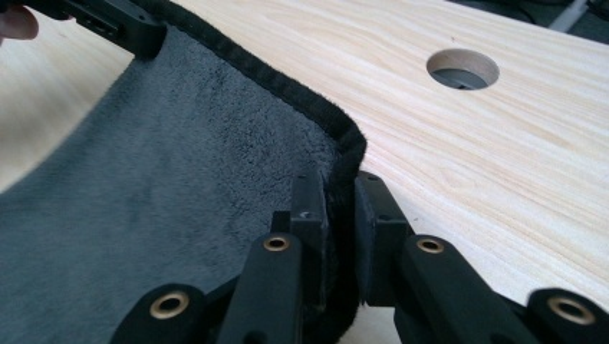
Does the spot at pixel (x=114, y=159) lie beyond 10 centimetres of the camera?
yes
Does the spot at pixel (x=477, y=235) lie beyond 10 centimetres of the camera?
yes
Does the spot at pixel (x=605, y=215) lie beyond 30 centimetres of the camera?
no
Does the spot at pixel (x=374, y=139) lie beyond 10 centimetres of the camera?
yes
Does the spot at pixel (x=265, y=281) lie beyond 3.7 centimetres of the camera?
yes
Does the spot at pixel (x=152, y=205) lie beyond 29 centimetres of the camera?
no
